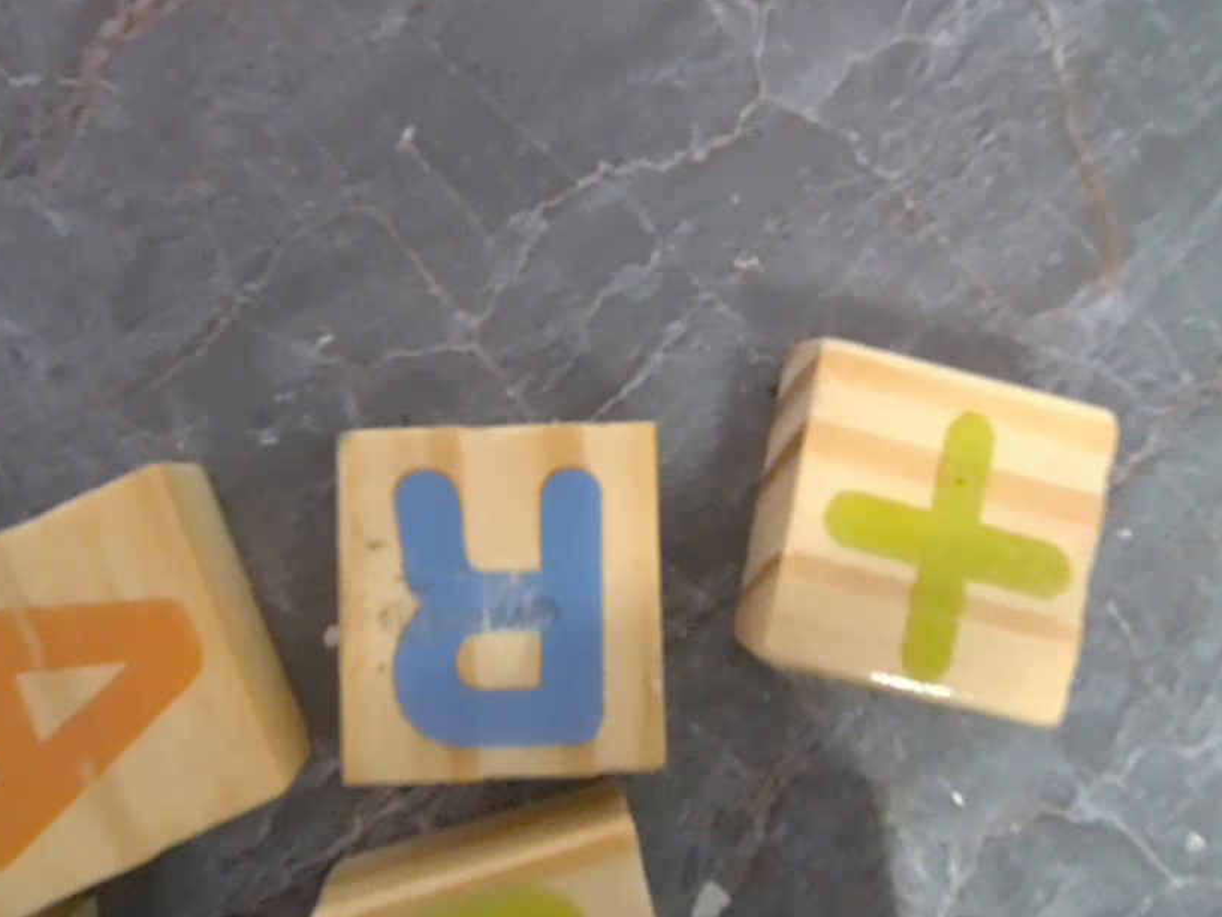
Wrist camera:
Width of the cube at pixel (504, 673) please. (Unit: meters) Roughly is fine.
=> 0.03 meters, roughly.
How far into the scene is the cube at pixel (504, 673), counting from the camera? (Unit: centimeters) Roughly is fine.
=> Depth: 9 centimeters.
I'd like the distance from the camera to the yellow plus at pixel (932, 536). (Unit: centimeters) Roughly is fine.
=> The camera is 9 centimeters from the yellow plus at pixel (932, 536).
